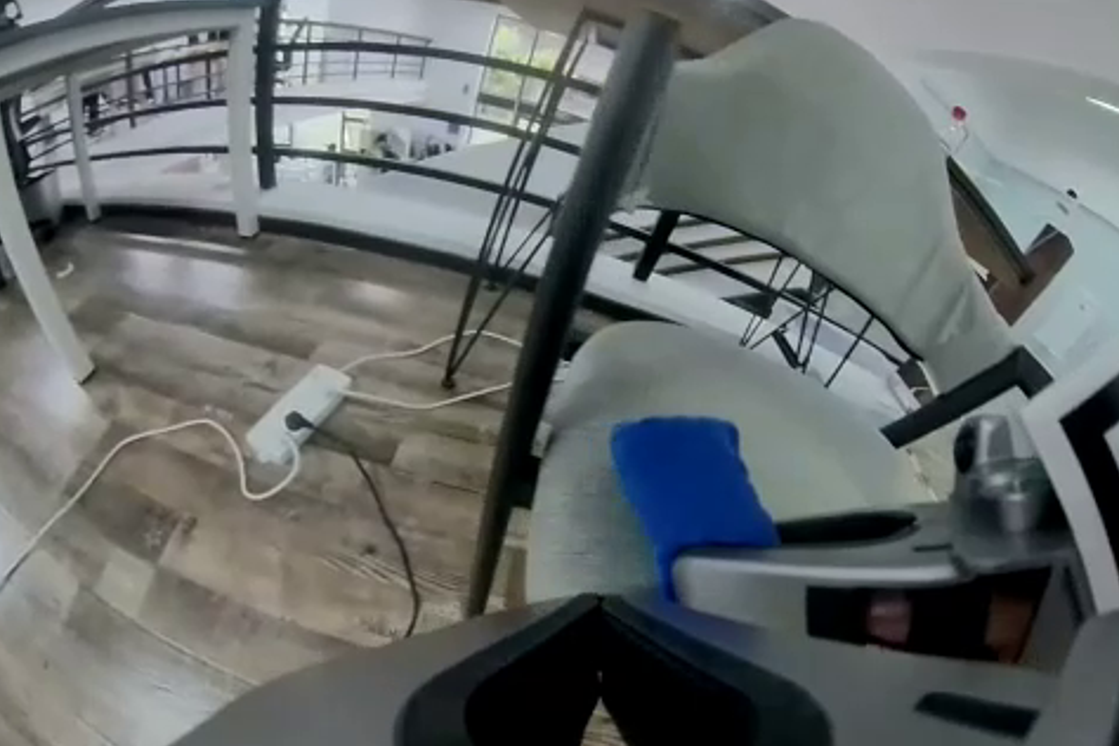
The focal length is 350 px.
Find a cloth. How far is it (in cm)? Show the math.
Position in the image: (692, 492)
Opposite edges: (635, 516), (748, 472)
Size in the image = sqrt((748 - 635)^2 + (516 - 472)^2) = 121 px
Physical size ≈ 5.2 cm
Depth = focal length * physical size / size in the image = 350 * 5.2 / 121 = 15.0 cm
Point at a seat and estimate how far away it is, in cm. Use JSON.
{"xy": [799, 414], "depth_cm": 30.1}
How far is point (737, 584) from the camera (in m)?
0.104
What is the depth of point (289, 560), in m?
0.426
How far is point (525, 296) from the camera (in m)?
1.052
